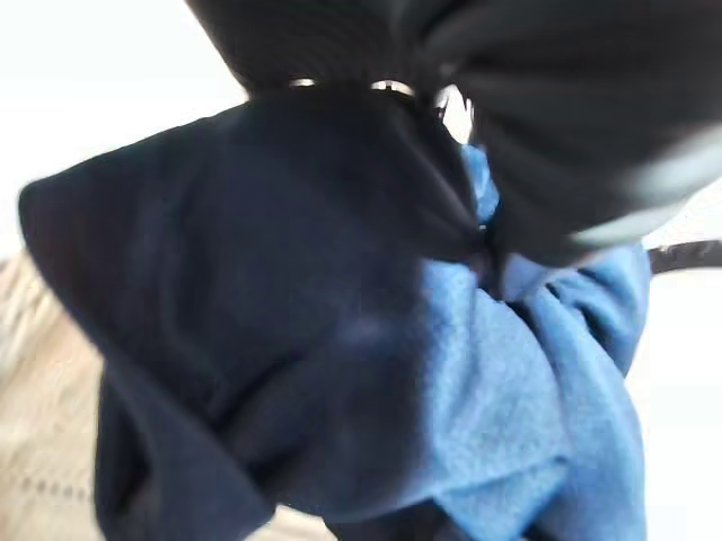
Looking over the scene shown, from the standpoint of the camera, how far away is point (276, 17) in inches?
2.55

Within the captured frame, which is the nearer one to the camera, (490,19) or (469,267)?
(490,19)

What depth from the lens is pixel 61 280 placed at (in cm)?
7.4

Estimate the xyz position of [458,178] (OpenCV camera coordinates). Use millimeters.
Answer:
(21, -26, 83)

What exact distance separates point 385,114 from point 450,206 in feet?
0.090

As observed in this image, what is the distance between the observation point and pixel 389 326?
0.075 metres

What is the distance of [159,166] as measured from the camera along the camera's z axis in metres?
0.079

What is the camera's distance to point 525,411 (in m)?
0.079

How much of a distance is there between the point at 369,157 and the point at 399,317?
3.8 cm

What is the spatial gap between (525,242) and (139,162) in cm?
8.7

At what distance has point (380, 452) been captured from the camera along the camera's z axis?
7.1cm

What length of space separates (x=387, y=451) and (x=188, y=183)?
2.82 inches

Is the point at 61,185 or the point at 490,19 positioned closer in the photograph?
the point at 490,19

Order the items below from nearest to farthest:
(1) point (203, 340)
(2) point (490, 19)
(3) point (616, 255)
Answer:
(2) point (490, 19)
(1) point (203, 340)
(3) point (616, 255)

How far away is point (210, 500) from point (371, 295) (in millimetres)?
51

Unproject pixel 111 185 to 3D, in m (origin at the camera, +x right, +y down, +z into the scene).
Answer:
(-0.057, -0.023, 0.078)

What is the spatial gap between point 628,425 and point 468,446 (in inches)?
1.71

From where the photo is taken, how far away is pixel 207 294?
7.4 centimetres

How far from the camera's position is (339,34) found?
2.63 inches

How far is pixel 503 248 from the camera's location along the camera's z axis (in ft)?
0.271

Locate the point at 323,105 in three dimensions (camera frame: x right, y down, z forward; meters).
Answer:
(-0.011, -0.045, 0.085)

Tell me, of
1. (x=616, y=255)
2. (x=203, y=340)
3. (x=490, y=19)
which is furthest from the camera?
(x=616, y=255)
